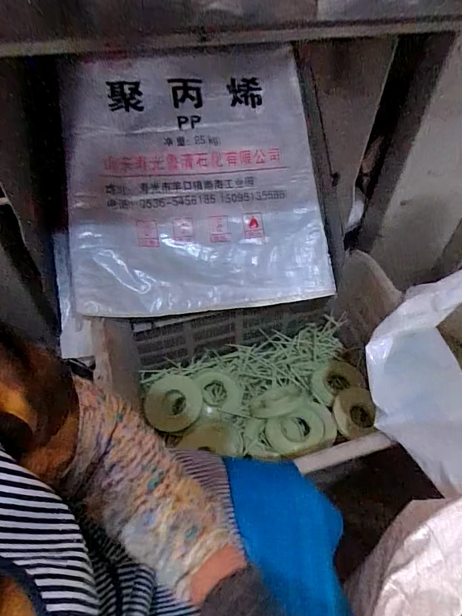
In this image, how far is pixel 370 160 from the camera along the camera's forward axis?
2.888 ft

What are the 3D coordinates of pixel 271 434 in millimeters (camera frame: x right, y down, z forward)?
(91, 287, 930)

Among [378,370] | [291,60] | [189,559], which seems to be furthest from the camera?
[291,60]

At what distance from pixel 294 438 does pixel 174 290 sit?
41.7 cm

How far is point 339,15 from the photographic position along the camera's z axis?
0.514 m

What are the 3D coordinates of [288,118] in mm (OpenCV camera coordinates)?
(139, -457, 984)

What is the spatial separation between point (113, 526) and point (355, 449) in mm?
440

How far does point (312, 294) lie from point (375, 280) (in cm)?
14.8

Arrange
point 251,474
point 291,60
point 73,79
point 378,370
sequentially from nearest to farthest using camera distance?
point 251,474
point 378,370
point 73,79
point 291,60

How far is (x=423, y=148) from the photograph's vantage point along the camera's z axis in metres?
0.760

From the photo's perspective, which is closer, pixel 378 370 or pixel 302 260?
pixel 378 370

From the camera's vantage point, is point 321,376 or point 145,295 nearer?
point 145,295

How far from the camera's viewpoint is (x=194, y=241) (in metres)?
0.931

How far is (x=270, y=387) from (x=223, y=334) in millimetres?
181

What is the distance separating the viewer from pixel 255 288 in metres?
0.924

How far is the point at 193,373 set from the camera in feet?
3.352

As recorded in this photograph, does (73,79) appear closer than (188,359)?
Yes

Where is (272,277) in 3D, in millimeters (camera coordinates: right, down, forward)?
(97, -71, 945)

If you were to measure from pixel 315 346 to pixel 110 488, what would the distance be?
812 millimetres

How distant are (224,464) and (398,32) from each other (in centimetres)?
63.1

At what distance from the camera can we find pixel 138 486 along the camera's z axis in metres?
0.359

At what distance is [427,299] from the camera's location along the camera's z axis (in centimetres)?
65.2

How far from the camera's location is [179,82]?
0.960 m
